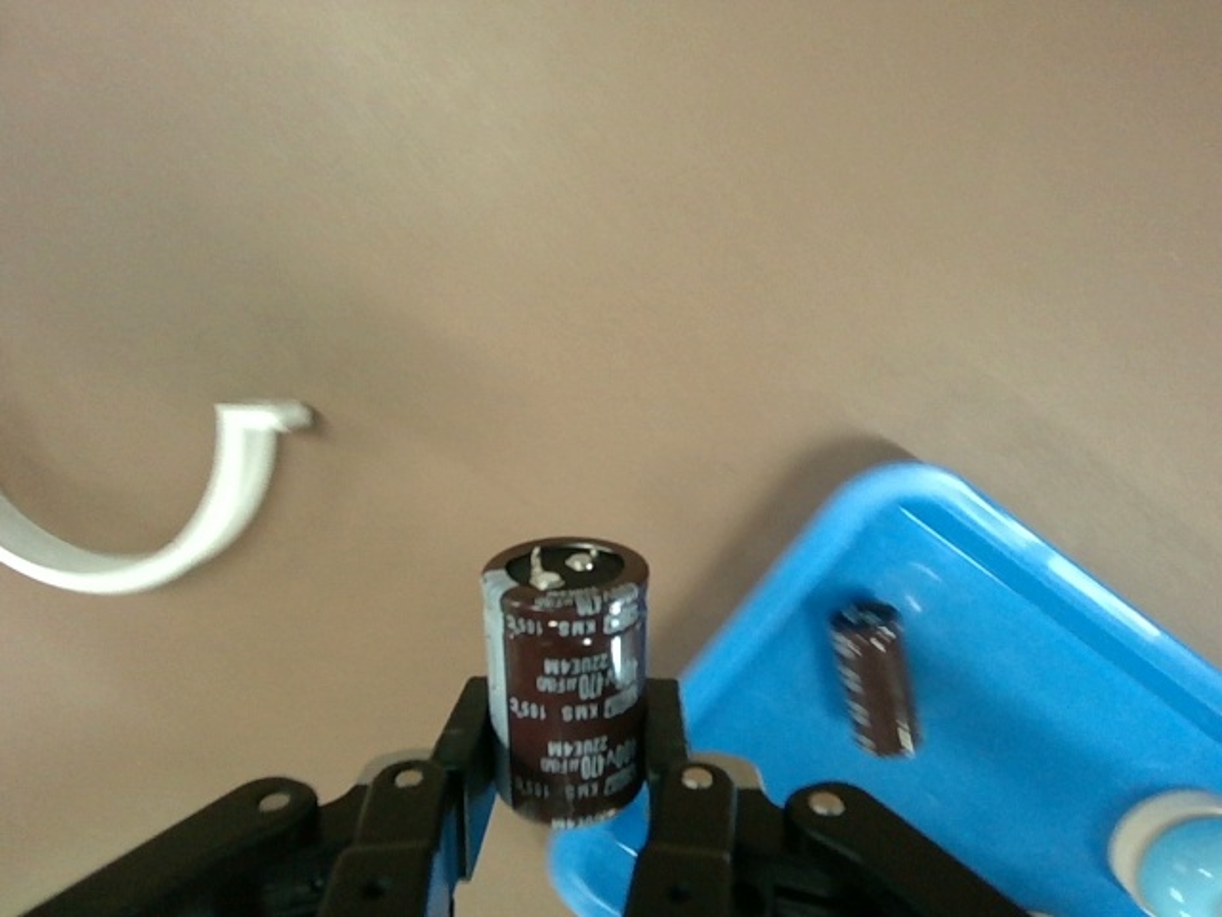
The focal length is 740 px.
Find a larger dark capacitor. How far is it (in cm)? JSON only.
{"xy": [564, 679], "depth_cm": 13.0}
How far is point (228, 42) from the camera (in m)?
0.30
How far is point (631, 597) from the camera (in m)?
0.13
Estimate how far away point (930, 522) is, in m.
0.32
